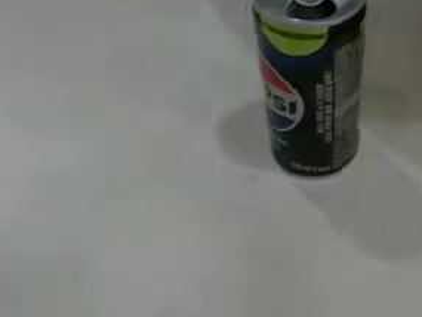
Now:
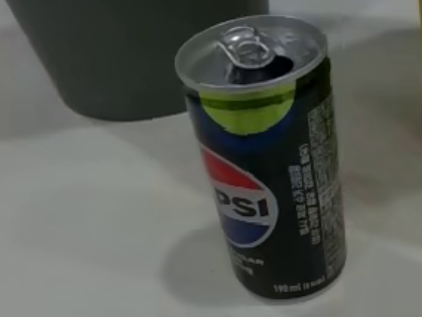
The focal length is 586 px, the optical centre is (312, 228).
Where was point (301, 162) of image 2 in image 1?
[325, 83]
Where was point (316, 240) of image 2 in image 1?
[328, 139]
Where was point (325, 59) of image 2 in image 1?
[361, 10]
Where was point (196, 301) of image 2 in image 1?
[236, 158]
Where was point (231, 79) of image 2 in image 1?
[288, 9]
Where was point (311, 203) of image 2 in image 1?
[328, 112]
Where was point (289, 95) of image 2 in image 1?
[324, 35]
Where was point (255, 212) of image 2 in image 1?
[286, 109]
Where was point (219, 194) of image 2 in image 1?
[266, 88]
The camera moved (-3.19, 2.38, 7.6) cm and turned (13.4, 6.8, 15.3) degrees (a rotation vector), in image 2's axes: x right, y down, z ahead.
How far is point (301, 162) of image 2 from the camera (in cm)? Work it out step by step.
Match in image 1: (325, 83)
Lens distortion: small
With the camera's turn undone = (325, 83) rotated by (-13.4, -6.8, -15.3) degrees = (236, 232)
Disparity in y = 232 − 162 = 70 px
Pixels from centre = 232 − 228 = 4 px
Depth = (focal length × move down − pixels from centre × move ahead) / disparity = (586 × 2.38 − 4 × 7.6) / 70 = (1394.68 − 30.4) / 70 = 1364.28 / 70 = 19.5 cm
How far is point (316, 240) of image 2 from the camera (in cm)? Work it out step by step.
Match in image 1: (328, 139)
Lens distortion: small
With the camera's turn undone = (328, 139) rotated by (-13.4, -6.8, -15.3) degrees = (253, 284)
Disparity in x = 253 − 316 = -63 px
Pixels from centre = 253 − 312 = -59 px
Depth = (focal length × move right − pixels from centre × move ahead) / disparity = (586 × (-3.19) − (-59) × 7.6) / (-63) = (-1869.34 − (-448.4)) / (-63) = -1420.94 / (-63) = 22.6 cm
